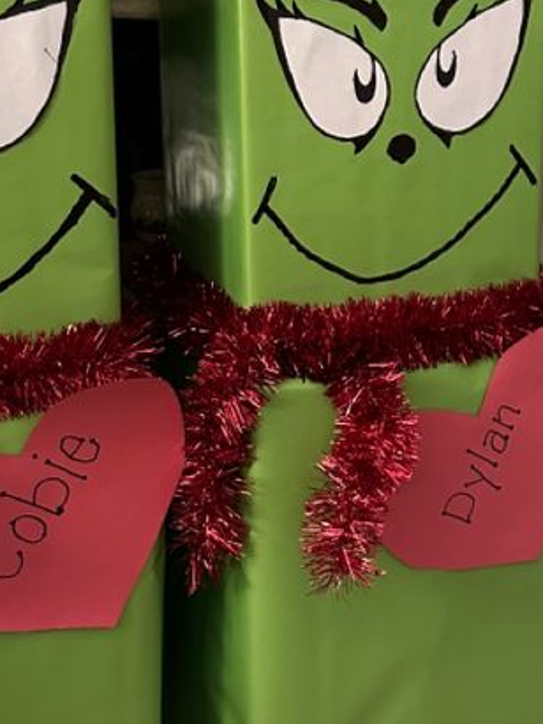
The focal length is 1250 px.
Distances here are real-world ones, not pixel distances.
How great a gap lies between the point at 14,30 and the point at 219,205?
22cm

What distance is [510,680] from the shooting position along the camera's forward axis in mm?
1170

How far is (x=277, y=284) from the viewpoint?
975 mm

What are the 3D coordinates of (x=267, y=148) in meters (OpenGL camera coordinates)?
(0.00, 0.16, -0.94)

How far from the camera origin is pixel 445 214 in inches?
40.3

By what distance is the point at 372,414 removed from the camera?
39.0 inches

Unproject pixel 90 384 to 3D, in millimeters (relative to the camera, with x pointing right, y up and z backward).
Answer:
(-134, -17, -925)

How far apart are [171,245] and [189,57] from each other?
0.18m

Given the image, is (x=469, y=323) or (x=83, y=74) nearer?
(x=83, y=74)

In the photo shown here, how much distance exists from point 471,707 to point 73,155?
0.62 metres

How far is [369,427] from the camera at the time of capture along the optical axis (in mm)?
985

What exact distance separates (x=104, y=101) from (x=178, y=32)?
0.17 m

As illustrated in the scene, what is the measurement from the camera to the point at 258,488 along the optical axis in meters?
1.00

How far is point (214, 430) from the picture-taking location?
983 mm

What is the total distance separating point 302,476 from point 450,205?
25 centimetres

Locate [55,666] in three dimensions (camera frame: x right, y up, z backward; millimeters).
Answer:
(-169, -237, -978)

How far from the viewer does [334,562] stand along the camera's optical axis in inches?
39.4

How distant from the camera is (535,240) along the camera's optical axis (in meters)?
1.08

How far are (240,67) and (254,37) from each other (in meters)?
0.02
